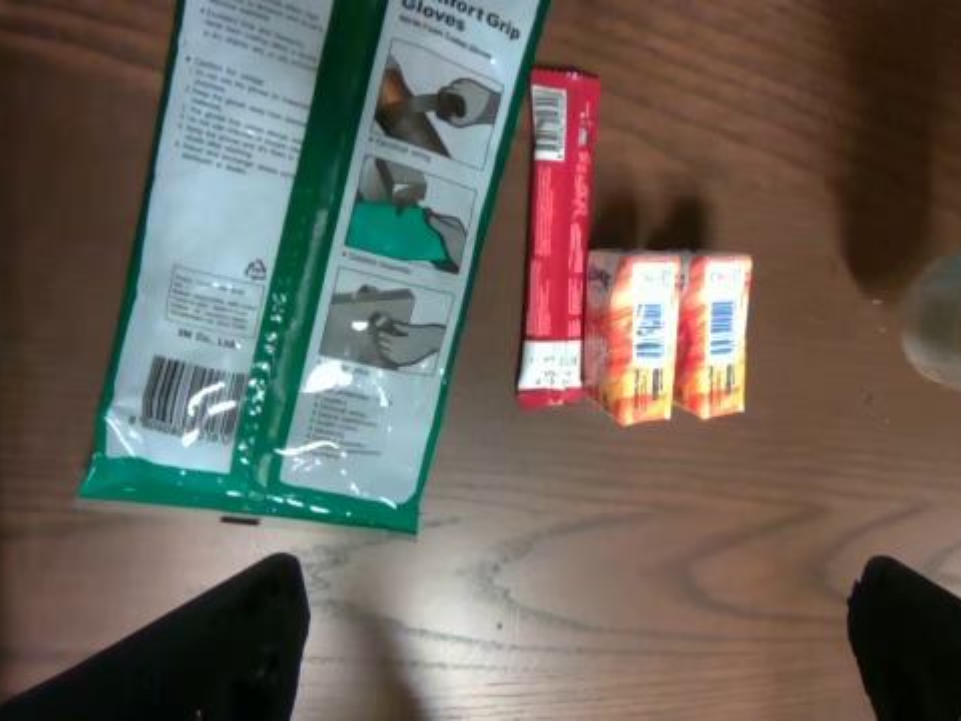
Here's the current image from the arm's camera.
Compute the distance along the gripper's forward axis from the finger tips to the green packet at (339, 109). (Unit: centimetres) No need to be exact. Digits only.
21
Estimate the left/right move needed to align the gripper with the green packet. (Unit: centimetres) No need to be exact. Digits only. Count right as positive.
-9
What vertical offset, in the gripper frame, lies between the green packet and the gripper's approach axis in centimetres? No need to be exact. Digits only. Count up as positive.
5
